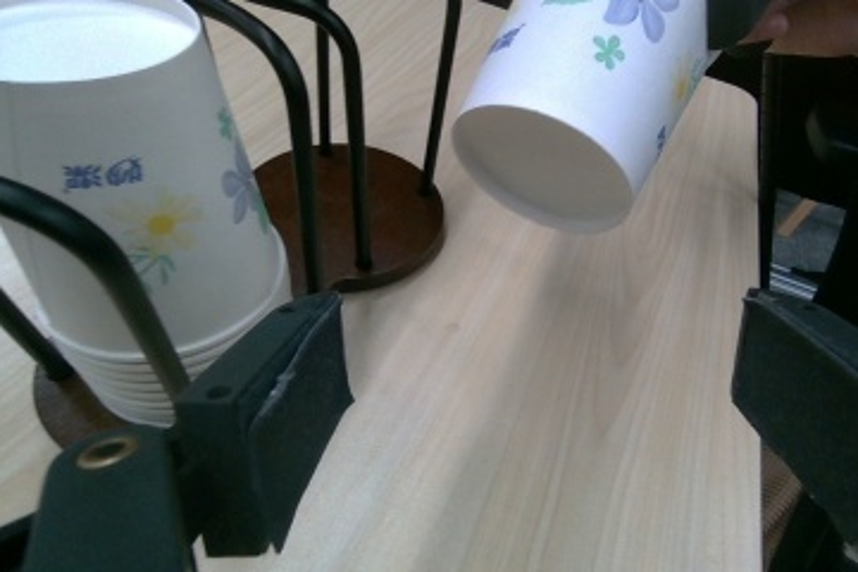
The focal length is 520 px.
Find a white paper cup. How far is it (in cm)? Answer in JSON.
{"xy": [594, 65], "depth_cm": 12.1}
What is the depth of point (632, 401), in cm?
23.5
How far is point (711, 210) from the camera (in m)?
0.345
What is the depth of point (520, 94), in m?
0.123
